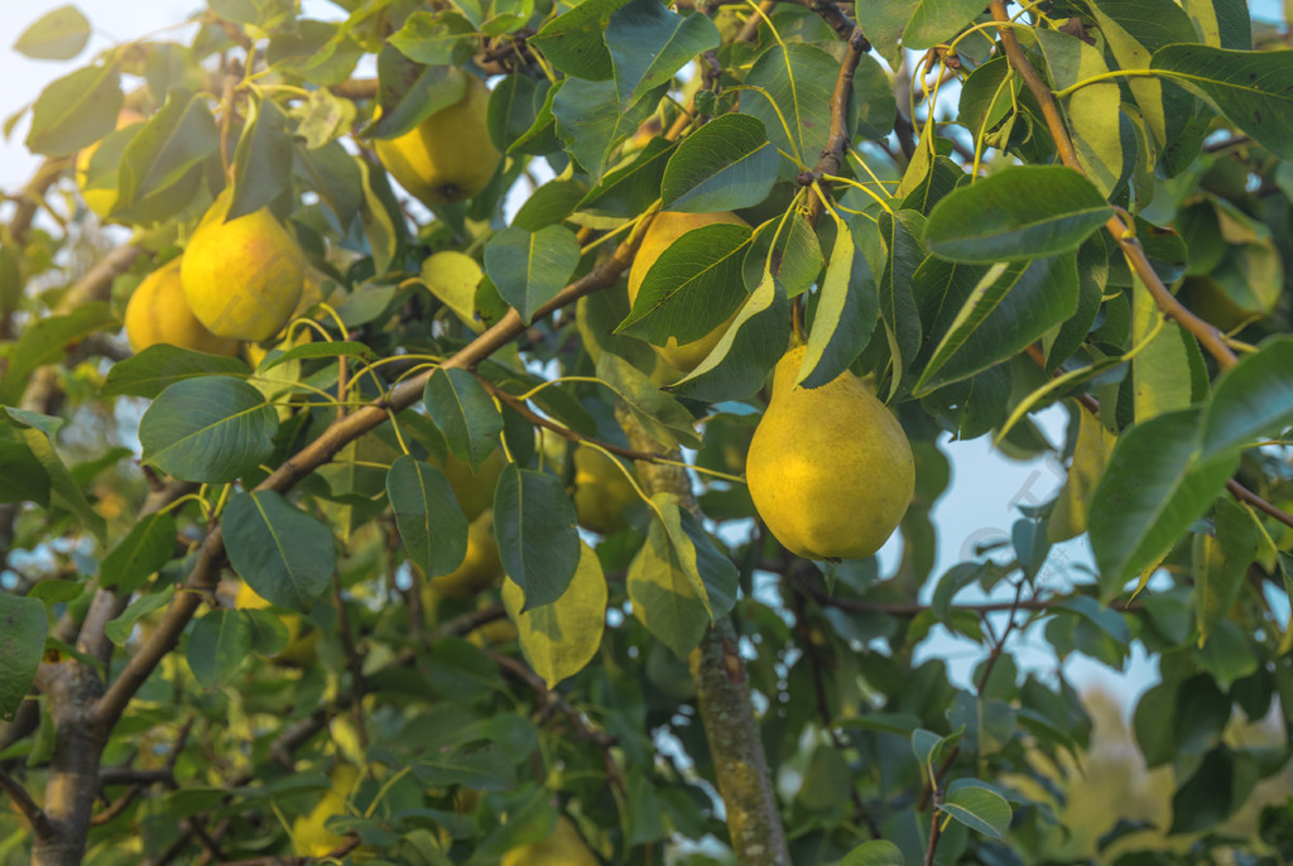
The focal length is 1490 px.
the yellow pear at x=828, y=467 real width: 0.076 m.
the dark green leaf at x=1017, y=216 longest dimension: 0.064 m.
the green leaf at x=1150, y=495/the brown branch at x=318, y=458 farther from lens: The brown branch.
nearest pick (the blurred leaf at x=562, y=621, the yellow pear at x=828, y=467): The yellow pear.
